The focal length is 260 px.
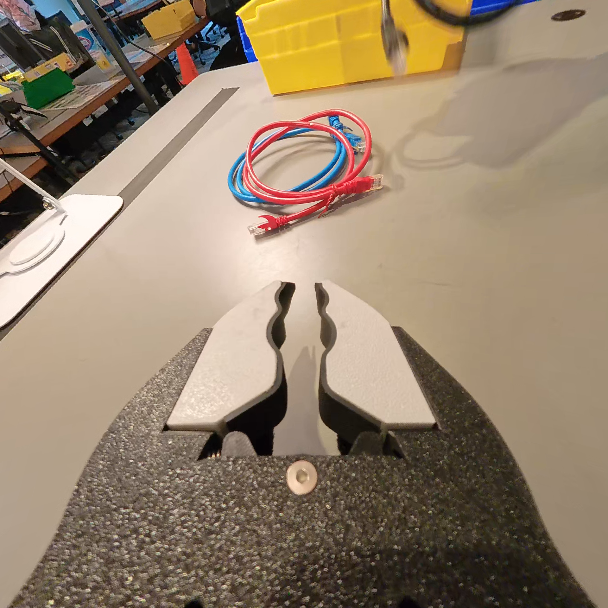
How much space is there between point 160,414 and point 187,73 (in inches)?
194.16

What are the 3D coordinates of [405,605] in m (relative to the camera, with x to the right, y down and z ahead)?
(0.016, 0.046, 0.039)

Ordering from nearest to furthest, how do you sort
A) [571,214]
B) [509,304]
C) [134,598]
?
[134,598]
[509,304]
[571,214]

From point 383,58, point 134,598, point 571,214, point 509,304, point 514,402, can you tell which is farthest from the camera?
point 383,58

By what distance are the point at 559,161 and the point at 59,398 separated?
46.4 cm

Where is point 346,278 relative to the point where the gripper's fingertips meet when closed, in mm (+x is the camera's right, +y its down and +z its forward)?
(35, -10, 64)

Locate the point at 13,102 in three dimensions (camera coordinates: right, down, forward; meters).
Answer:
(-1.437, -0.999, 1.263)

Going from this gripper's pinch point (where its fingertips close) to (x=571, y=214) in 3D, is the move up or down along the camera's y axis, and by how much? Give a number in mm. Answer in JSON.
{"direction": "up", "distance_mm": 55}

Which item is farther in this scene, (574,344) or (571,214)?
(571,214)

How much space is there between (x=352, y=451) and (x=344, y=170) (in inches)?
11.44

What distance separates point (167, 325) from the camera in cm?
22.7

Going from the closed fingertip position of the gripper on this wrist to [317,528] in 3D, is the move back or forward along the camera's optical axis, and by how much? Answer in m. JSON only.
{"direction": "back", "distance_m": 0.100}

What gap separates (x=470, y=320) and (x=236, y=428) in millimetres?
162

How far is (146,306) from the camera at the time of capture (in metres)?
0.25

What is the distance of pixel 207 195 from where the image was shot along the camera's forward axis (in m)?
0.33

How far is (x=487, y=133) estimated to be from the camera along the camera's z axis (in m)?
0.26

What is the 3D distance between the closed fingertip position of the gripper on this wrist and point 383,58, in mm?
397

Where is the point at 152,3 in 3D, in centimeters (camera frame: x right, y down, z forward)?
(-202.6, -402.5, 341.1)

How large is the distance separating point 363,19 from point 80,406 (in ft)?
1.69

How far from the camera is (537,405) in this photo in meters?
0.13

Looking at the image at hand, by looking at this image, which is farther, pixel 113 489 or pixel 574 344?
pixel 574 344

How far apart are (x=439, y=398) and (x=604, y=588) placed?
0.398ft

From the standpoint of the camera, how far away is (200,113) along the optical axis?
48.6cm

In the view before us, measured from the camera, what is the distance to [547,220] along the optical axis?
7.42 inches

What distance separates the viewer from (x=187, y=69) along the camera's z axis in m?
3.45

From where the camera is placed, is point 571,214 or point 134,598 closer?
point 134,598

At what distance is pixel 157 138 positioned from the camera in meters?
0.47
